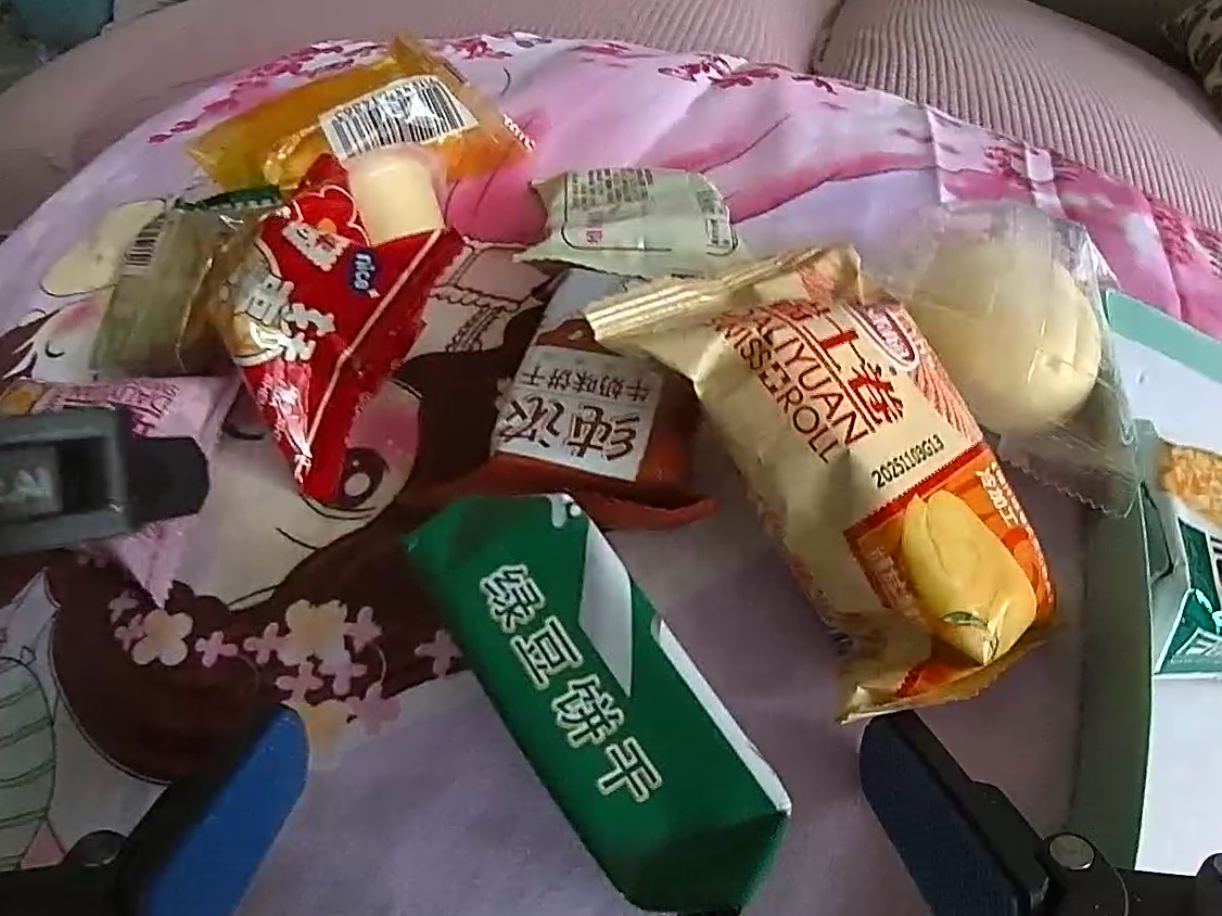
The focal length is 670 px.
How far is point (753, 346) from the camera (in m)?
0.108
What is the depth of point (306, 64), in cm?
33.1
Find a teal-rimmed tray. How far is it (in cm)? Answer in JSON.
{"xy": [1121, 615], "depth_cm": 10.1}
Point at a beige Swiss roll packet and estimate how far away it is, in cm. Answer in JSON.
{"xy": [870, 482], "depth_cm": 9.9}
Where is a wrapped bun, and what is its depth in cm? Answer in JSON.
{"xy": [1003, 341], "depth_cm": 12.2}
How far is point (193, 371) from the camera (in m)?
0.161
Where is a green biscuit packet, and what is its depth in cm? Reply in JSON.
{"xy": [600, 702], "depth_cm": 8.7}
